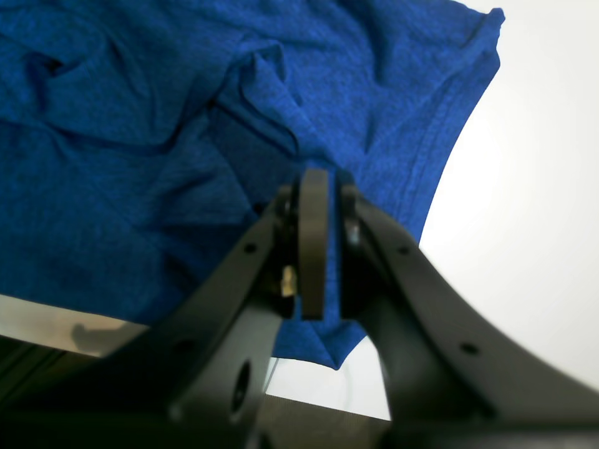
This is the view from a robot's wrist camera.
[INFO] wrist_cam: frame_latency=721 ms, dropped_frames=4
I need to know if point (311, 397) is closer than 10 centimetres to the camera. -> No.
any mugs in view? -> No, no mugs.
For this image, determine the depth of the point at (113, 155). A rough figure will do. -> 18 centimetres.
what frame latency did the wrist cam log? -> The logged frame latency was 721 ms.
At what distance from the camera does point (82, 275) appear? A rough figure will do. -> 19 centimetres.
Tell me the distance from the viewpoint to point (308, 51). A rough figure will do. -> 18 centimetres.
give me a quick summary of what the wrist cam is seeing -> A crumpled piece of blue fabric is lying on a white surface, with the dark gripper in front of it at the bottom of the frame.
